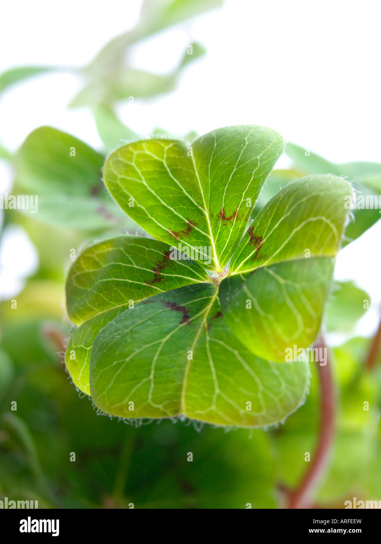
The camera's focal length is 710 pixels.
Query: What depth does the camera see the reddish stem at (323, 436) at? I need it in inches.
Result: That's 4.8 in.
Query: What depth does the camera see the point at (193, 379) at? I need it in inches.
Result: That's 3.3 in.
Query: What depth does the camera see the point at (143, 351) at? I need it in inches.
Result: That's 3.3 in.
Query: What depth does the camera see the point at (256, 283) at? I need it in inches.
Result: That's 3.1 in.
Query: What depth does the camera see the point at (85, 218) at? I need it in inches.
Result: That's 5.4 in.
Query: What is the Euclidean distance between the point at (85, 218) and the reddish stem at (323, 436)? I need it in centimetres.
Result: About 6.0 cm apart.
